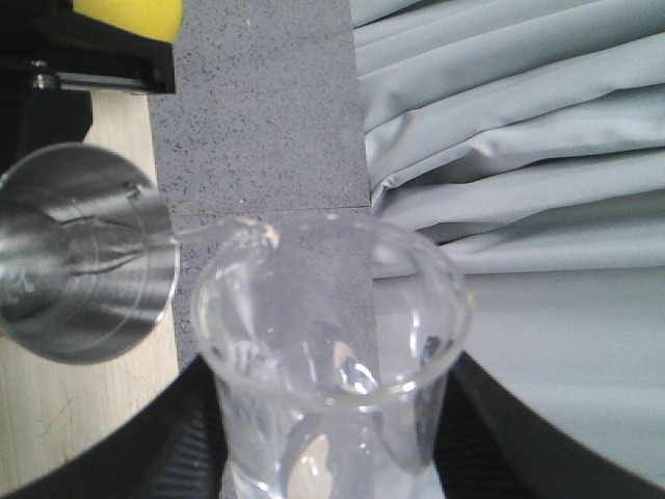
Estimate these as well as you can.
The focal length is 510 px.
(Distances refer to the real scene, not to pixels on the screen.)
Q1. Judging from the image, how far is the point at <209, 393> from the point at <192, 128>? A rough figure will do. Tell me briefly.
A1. Around 288 millimeters, point to point.

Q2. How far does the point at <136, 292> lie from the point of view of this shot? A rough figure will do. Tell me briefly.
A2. About 123 millimeters from the camera.

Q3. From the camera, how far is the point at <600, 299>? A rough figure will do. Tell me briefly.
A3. About 525 millimeters from the camera.

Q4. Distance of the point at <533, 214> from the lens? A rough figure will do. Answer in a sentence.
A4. It's roughly 504 millimeters from the lens.

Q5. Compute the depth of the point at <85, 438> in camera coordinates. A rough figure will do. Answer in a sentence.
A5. It's 247 millimeters away.

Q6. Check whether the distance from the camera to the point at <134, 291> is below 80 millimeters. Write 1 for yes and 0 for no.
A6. 0

